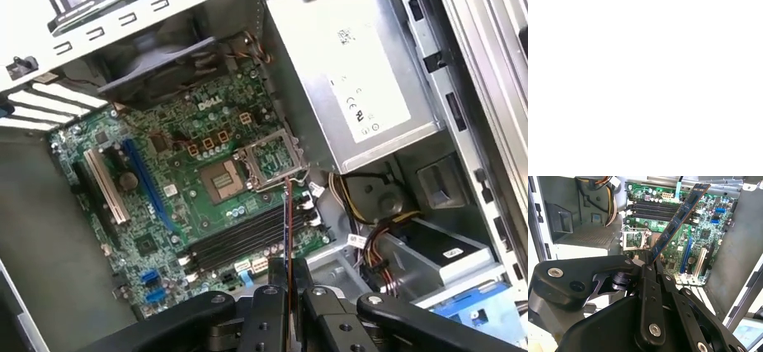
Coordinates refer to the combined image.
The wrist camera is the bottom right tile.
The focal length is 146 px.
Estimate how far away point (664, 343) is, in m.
0.065
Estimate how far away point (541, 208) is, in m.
0.185
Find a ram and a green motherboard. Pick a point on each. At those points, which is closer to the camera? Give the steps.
Ram: pixel (678, 218), depth: about 13.8 cm
Green motherboard: pixel (704, 231), depth: about 34.9 cm
Depths: 13.8 < 34.9
Closer to the camera: ram
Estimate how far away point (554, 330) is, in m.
0.062
